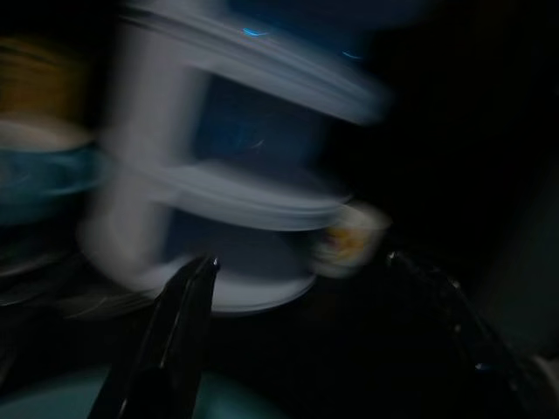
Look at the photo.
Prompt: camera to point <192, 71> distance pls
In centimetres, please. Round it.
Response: Around 26 cm

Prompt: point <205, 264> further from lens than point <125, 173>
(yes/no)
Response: No

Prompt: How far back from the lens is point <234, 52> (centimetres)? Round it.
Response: Around 25 cm

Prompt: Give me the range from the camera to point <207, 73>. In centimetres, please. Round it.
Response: Around 26 cm

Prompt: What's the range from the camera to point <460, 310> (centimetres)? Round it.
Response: Around 8 cm

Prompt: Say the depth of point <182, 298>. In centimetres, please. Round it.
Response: Around 8 cm

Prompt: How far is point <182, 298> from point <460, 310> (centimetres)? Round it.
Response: Around 6 cm

